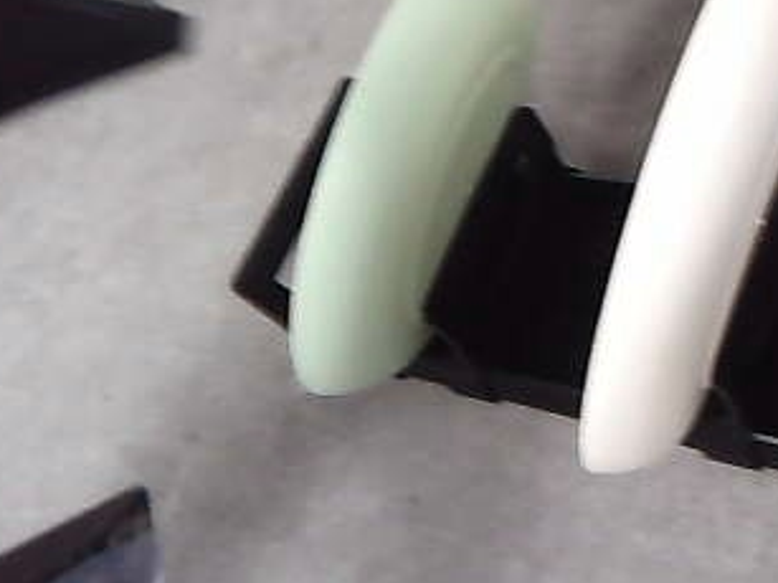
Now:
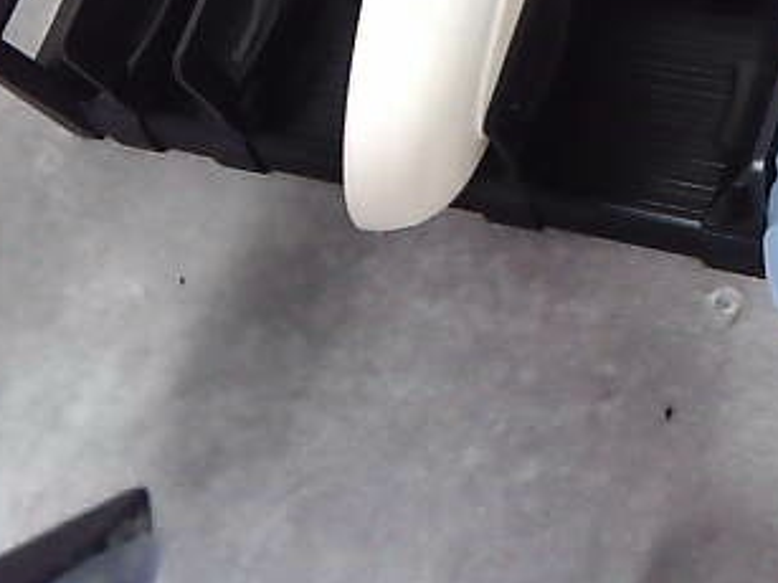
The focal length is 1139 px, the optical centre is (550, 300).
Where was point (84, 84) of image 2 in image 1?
hidden
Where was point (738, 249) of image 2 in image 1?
out of view
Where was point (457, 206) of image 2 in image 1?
[680, 445]
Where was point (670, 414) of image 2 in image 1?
out of view
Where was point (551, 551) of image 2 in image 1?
out of view
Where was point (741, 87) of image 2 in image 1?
out of view
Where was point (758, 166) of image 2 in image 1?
out of view
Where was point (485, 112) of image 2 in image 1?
[711, 362]
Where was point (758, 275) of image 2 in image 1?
out of view
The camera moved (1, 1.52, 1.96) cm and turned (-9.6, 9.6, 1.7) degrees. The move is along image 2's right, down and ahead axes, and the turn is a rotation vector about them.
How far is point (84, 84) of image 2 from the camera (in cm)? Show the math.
Match in image 1: hidden, so can't triangulate
Depth ≈ 47.4 cm
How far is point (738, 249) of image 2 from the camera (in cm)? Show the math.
Match in image 1: out of view, so can't triangulate
Depth ≈ 39.5 cm
